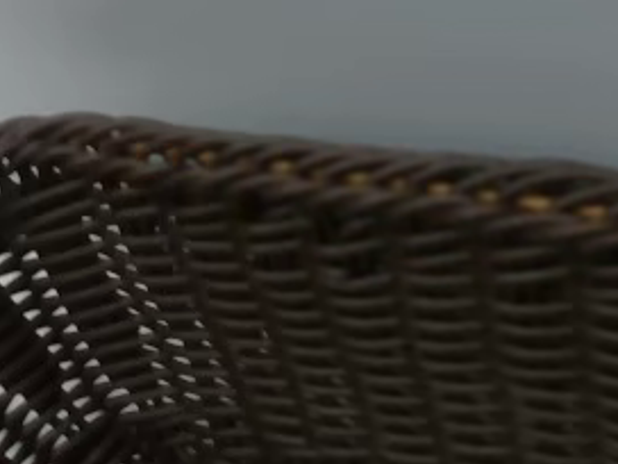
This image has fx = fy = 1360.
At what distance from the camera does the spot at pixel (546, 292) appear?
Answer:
Maybe 33.6 cm.
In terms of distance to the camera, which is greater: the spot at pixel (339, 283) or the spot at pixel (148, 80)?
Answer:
The farther one is the spot at pixel (148, 80).
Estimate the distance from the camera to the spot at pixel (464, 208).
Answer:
Roughly 33.5 cm.
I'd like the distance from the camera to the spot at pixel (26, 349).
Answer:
The depth is 46.1 cm.
